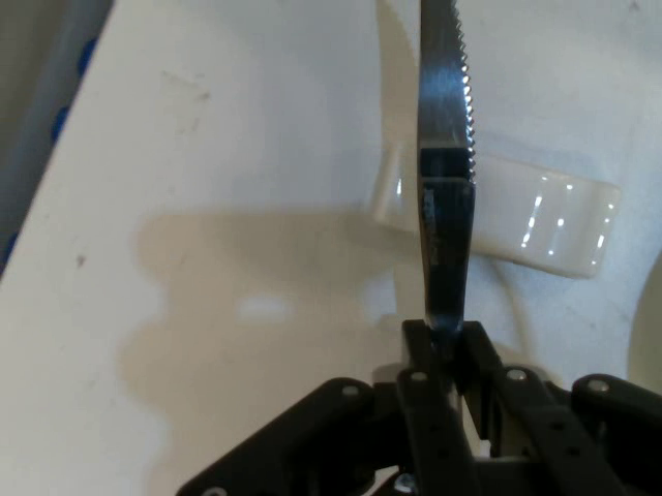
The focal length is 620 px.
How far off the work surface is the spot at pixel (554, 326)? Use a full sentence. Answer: Relative to the work surface, the height of the spot at pixel (554, 326) is 0.000 m.
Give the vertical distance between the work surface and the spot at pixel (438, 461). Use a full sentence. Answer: Relative to the work surface, the height of the spot at pixel (438, 461) is 0.126 m.
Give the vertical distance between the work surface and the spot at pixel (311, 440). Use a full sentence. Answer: Measured up from the work surface, the spot at pixel (311, 440) is at 0.110 m.
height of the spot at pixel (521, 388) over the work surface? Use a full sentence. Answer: Relative to the work surface, the height of the spot at pixel (521, 388) is 0.093 m.
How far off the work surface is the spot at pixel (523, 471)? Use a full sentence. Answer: Relative to the work surface, the height of the spot at pixel (523, 471) is 0.121 m.
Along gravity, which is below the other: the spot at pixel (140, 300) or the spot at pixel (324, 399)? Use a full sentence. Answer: The one that's lower is the spot at pixel (140, 300).
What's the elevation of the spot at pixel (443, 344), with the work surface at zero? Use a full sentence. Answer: The spot at pixel (443, 344) is 0.051 m above the work surface.
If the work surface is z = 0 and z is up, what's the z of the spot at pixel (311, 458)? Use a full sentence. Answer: The spot at pixel (311, 458) is 0.108 m above the work surface.
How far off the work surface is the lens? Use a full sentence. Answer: The camera is 0.228 m above the work surface.
